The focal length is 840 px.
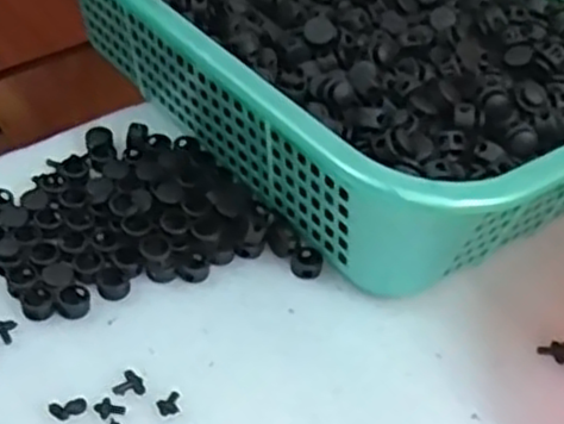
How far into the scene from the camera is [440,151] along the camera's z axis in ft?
1.405

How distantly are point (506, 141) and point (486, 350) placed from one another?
10.8 centimetres

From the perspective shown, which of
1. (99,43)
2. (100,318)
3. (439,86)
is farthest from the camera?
(99,43)

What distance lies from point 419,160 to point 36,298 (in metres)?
0.206

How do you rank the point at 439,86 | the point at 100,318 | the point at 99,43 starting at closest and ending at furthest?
the point at 100,318 < the point at 439,86 < the point at 99,43

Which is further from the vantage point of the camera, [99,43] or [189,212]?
[99,43]

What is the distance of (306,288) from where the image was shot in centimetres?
45.8

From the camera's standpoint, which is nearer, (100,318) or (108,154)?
(100,318)

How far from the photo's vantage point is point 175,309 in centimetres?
43.9

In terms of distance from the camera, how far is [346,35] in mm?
509

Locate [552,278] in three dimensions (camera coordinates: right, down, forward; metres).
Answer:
(0.153, 0.038, 0.492)

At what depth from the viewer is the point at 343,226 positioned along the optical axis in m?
0.433

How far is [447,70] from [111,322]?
22.8cm

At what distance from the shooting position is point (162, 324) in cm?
43.0

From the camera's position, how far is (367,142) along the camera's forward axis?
0.425 metres

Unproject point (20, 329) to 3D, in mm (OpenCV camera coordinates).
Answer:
(-132, 59, 417)

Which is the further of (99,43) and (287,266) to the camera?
(99,43)

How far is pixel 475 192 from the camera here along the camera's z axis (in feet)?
1.240

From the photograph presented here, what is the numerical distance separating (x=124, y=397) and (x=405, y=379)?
5.49 inches

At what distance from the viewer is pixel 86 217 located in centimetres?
46.7

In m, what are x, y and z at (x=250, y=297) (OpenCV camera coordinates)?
(-0.017, 0.046, 0.450)

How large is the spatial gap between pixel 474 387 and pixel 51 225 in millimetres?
240

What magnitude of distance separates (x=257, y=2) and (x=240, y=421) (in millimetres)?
273
